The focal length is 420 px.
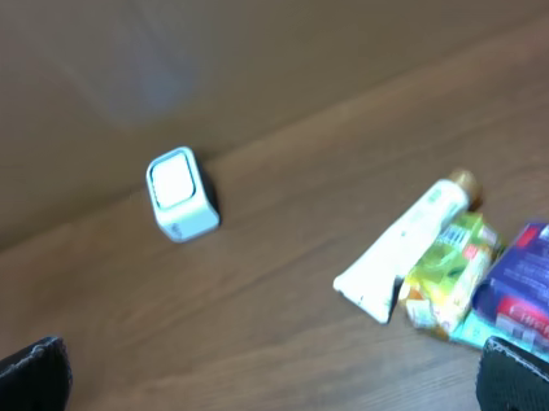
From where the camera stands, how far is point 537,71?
600 millimetres

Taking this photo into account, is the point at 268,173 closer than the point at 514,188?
No

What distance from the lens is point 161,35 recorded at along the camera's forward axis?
1.928ft

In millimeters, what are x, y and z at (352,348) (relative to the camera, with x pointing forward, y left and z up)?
(501, -93, -170)

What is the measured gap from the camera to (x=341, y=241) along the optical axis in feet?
1.91

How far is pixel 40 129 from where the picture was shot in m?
0.68

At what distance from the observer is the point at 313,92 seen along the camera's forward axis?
70.7 centimetres

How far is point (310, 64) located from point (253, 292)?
1.190 feet

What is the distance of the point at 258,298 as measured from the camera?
587 mm

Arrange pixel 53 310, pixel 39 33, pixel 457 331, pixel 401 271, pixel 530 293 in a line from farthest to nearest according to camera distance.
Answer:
pixel 53 310
pixel 39 33
pixel 401 271
pixel 457 331
pixel 530 293

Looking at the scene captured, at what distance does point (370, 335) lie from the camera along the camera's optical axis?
0.50 metres

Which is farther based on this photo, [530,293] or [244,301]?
[244,301]

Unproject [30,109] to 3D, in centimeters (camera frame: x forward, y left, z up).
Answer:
(64.9, 38.0, 15.0)

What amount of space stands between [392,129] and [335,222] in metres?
0.18

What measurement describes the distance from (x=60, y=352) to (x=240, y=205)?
600mm

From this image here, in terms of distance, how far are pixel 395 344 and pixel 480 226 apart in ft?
0.54

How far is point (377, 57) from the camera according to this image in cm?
67.0

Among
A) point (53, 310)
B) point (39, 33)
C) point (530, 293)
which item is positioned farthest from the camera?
point (53, 310)

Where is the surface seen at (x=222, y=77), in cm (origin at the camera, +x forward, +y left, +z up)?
(65.6, 8.1, 20.0)

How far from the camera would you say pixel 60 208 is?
32.95 inches

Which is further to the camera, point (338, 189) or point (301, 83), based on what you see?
point (301, 83)

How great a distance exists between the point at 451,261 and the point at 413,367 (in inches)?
4.91
